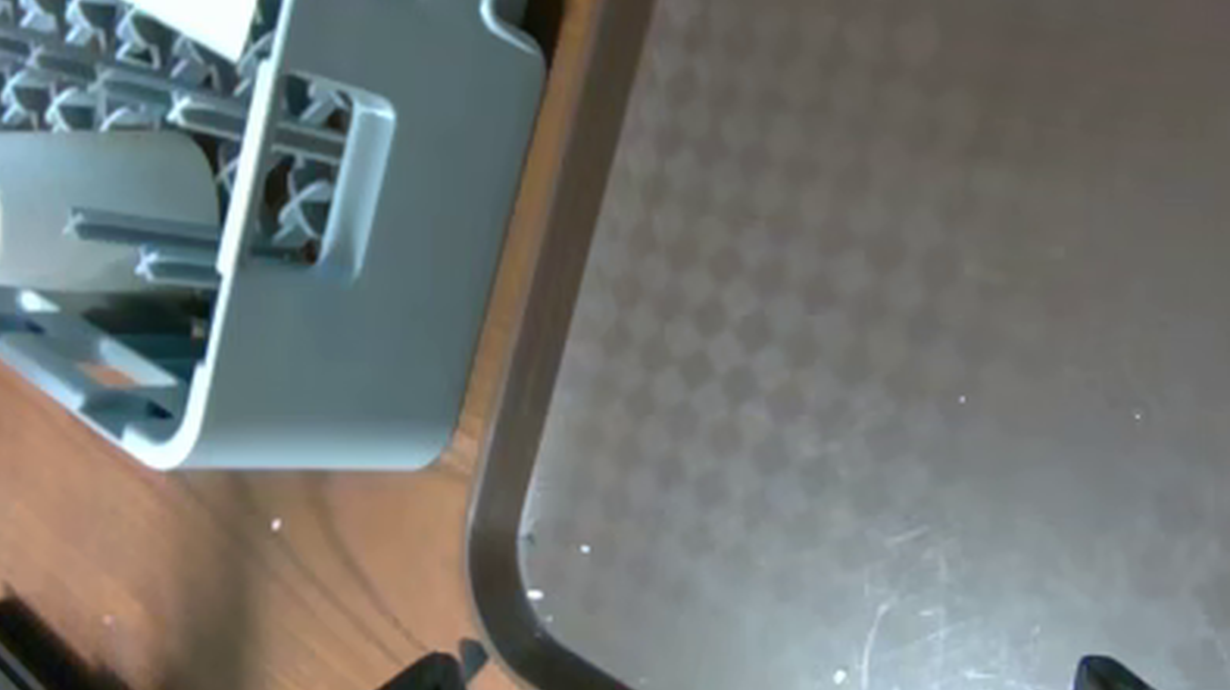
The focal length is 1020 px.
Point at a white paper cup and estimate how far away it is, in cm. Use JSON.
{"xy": [10, 176], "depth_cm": 37.7}
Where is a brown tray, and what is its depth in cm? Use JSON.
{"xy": [1109, 316], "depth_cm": 26.4}
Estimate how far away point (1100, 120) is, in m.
0.266
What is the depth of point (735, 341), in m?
0.323
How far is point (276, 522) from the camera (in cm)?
44.7
